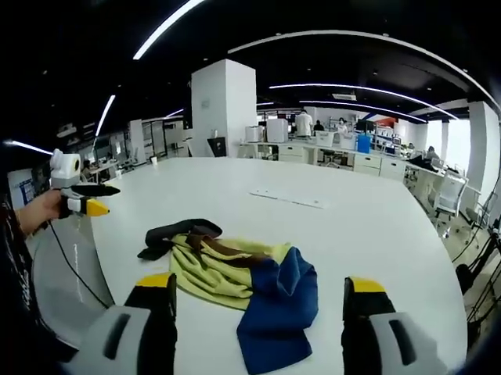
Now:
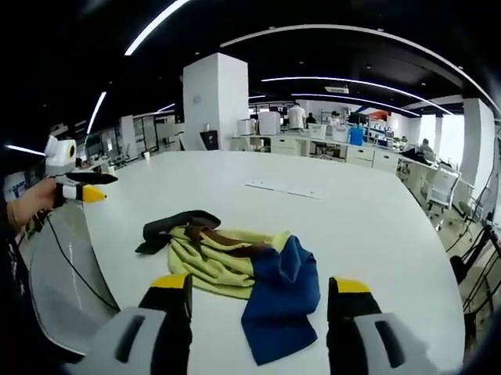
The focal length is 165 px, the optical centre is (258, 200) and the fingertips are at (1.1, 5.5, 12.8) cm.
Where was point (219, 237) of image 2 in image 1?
[220, 246]
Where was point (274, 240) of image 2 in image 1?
[274, 251]
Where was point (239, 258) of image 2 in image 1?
[238, 268]
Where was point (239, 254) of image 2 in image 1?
[238, 264]
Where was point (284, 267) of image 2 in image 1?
[283, 279]
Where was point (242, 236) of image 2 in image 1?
[242, 246]
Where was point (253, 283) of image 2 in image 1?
[250, 294]
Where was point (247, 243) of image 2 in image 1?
[247, 253]
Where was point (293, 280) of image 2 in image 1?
[290, 293]
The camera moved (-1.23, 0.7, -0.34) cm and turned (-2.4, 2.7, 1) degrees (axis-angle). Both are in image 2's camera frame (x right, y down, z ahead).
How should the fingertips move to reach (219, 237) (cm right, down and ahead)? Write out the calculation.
In image 1: (220, 246)
Lens distortion: small
With the camera's turn undone = (220, 246) rotated by (2.4, -2.7, -1) degrees = (213, 240)
Shift in x = 213 - 219 = -6 px, too small to triangulate
Depth by eye ≈ 31.2 cm
Right of the camera ≈ -7.6 cm
Down from the camera ≈ 7.2 cm
From the fingertips = (right, down, depth) - fingertips = (-7.6, 7.2, 31.2) - (1.1, 5.5, 12.8) = (-8.7, 1.7, 18.4) cm
Is that point where the fingertips would close? no
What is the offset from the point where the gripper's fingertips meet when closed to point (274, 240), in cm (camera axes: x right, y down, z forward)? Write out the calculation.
In image 1: (274, 251)
Lens distortion: small
With the camera's turn undone = (274, 251) rotated by (2.4, -2.7, -1) degrees = (267, 243)
Shift in x = 267 - 274 = -7 px, too small to triangulate
Depth by eye ≈ 31.2 cm
Right of the camera ≈ 3.1 cm
Down from the camera ≈ 7.8 cm
From the fingertips = (right, down, depth) - fingertips = (3.1, 7.8, 31.2) - (1.1, 5.5, 12.8) = (2.0, 2.3, 18.4) cm
Is that point where the fingertips would close? no
